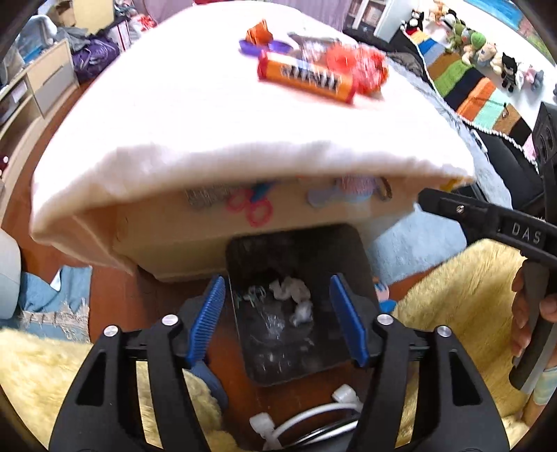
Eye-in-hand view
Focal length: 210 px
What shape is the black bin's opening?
A rounded rectangle
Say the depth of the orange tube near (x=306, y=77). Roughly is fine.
Its depth is about 166 mm.
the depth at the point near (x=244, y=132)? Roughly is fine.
That's 134 mm.
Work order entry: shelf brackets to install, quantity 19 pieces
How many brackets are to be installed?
The work order calls for 19 pieces.
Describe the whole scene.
A white-covered table stands in a cluttered room, with an orange package and a few other small items near its far end. Below it, a black bin holding some crumpled white scraps sits on a reddish-brown floor. Black gripper parts show at the bottom, and stuffed toys and a striped textile are at the upper right.
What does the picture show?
It shows a gripper's view of a white-covered table with a few items on it and a black bin on the floor below.
